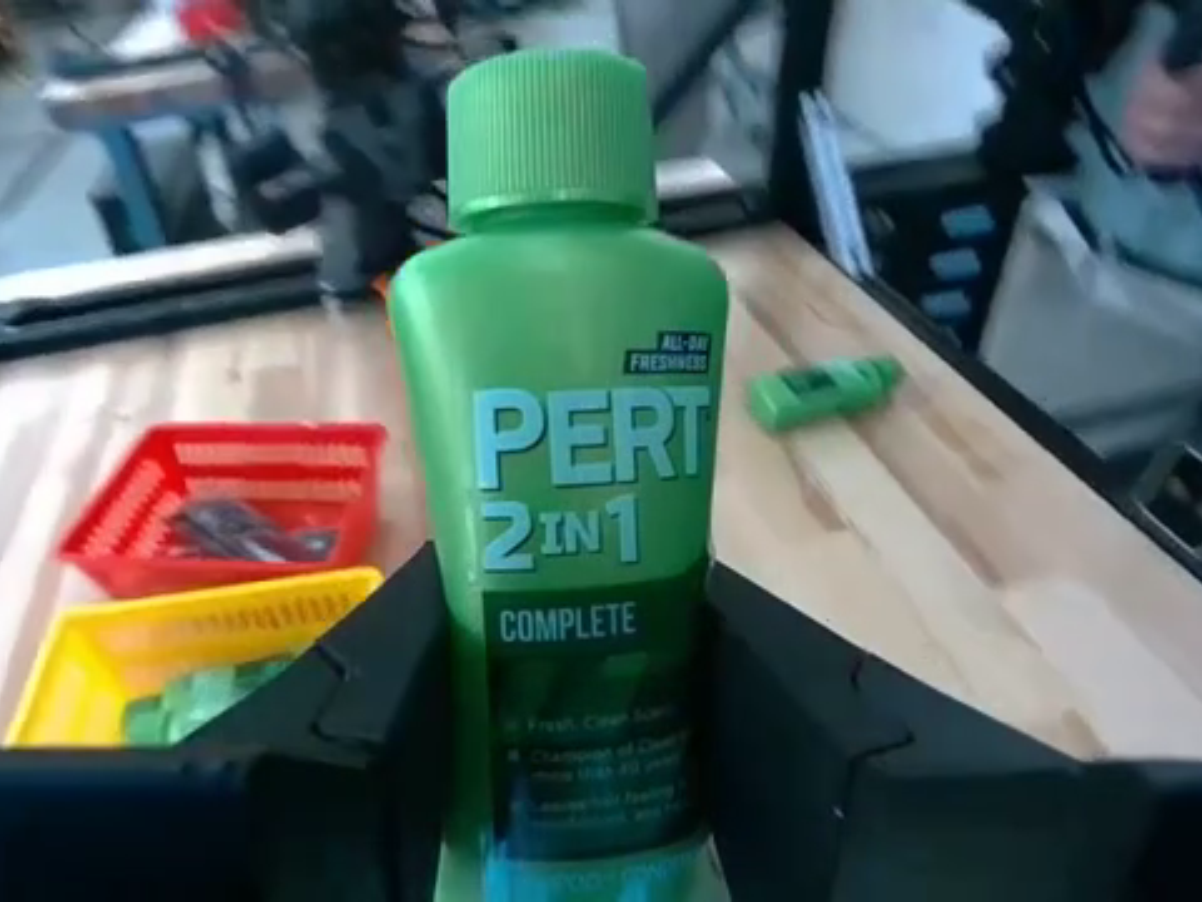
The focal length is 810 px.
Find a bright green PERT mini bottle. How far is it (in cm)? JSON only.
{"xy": [552, 377], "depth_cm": 8.0}
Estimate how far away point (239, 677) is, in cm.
42.5
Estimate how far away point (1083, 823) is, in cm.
3.9
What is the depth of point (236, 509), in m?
0.55
